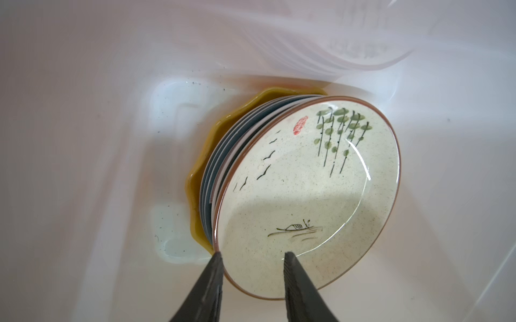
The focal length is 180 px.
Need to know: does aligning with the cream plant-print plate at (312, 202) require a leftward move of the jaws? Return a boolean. false
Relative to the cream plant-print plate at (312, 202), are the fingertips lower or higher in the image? lower
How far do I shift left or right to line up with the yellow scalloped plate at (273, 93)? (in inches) right 0.6 in
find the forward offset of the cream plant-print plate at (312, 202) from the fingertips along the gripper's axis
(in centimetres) about 7.5 cm
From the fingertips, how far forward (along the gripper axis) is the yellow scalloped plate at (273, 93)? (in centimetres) about 8.9 cm
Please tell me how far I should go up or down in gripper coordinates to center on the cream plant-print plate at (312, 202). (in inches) down 1.1 in
